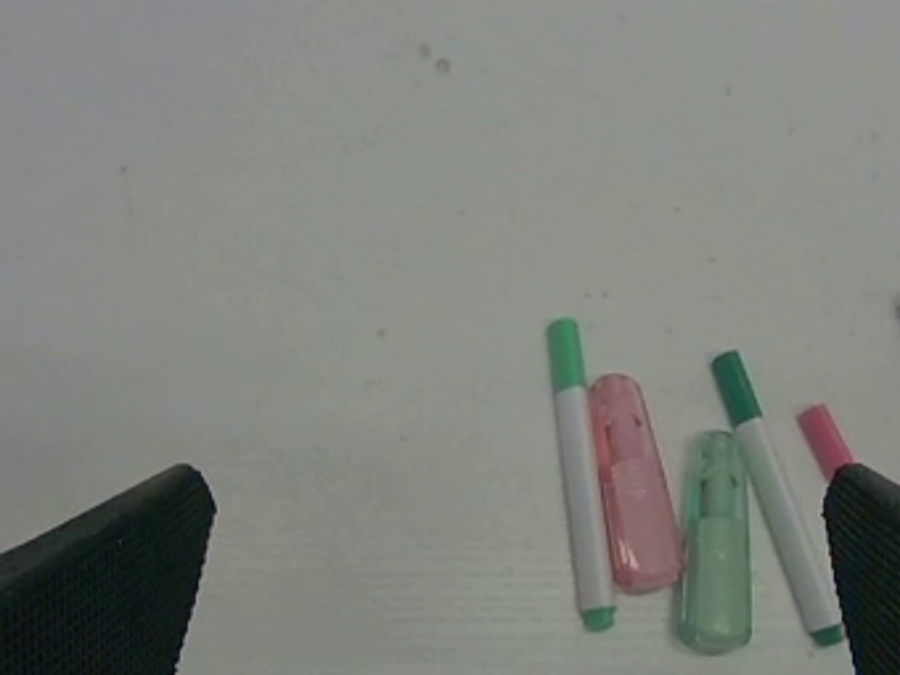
Query: How big is the gap between the gripper tips and the pink highlighter located at (633,483) in inches? Number only.
Result: 10.0
